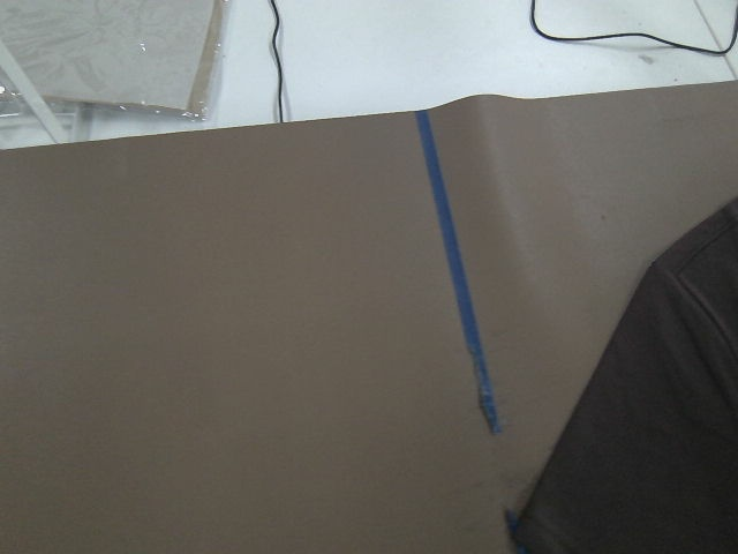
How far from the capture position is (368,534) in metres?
0.317

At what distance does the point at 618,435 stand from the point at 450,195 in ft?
0.666

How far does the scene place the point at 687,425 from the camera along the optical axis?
1.160 ft

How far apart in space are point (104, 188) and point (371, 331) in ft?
0.739

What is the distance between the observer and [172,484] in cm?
32.2

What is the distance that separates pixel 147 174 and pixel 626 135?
383mm

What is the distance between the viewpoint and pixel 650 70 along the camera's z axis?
1.997 ft

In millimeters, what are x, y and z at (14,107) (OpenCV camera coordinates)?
(-348, -169, 524)

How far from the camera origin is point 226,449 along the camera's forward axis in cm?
33.1

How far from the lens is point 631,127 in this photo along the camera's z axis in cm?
44.5

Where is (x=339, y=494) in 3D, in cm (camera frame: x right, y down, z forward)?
(-1.8, 13.0, 32.5)

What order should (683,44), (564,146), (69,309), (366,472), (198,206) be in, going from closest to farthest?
(366,472) < (69,309) < (198,206) < (564,146) < (683,44)

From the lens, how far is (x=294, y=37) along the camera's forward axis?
60.1 cm

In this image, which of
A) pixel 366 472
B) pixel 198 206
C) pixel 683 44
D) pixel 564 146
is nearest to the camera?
pixel 366 472

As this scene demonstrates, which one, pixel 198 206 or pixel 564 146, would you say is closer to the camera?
pixel 198 206

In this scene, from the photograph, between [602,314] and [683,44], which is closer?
[602,314]

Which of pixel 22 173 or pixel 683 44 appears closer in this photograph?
pixel 22 173

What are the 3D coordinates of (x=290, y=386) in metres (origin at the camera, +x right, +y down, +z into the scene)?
(-0.052, 0.069, 0.348)

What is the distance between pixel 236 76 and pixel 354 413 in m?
0.402

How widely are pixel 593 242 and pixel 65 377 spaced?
14.88 inches

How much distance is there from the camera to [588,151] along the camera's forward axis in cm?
43.3

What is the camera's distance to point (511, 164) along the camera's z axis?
1.391ft

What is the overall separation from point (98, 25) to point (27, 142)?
0.162m
